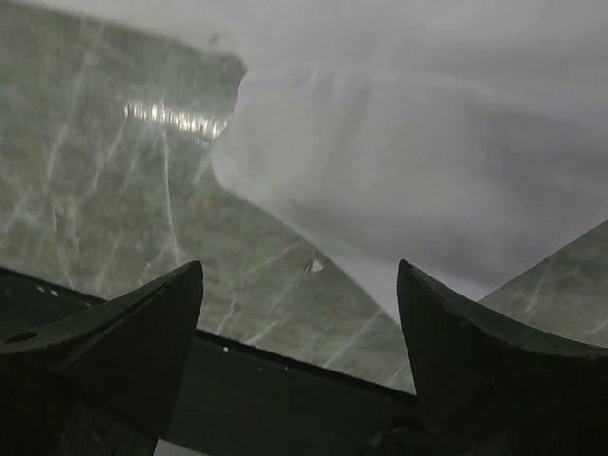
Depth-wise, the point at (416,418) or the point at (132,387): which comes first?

The point at (132,387).

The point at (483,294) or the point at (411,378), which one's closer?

The point at (483,294).

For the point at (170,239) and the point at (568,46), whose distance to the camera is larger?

The point at (170,239).

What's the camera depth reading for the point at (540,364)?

5.5 centimeters.

